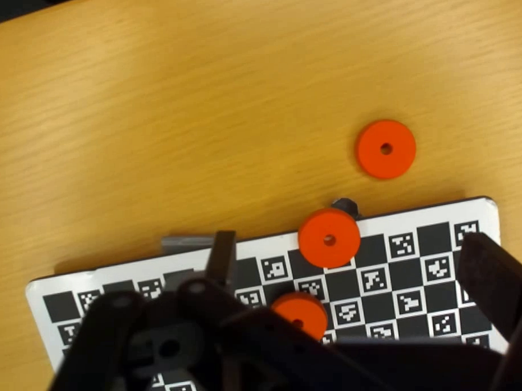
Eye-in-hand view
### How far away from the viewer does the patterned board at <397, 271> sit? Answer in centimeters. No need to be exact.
26cm.

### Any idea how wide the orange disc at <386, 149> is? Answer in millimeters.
37mm.

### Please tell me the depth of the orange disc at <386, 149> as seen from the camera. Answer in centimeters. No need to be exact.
27cm.

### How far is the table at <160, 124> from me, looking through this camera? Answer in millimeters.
269mm.

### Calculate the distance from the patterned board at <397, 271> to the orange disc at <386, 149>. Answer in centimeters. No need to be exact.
8cm.

